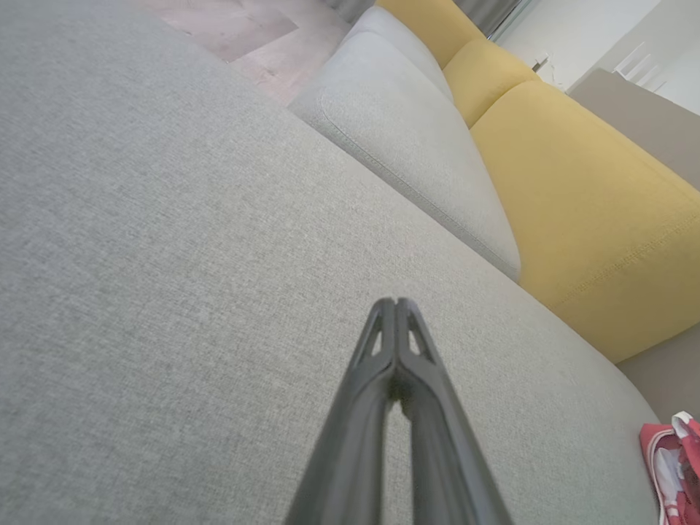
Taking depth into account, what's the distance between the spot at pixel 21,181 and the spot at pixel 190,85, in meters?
0.177 m
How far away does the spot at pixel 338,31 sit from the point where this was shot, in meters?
2.705 m
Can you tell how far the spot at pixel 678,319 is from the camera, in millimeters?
649 mm
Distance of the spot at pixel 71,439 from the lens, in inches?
5.2 in
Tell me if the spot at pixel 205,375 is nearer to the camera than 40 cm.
Yes
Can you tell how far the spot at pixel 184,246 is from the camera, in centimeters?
20.2 cm
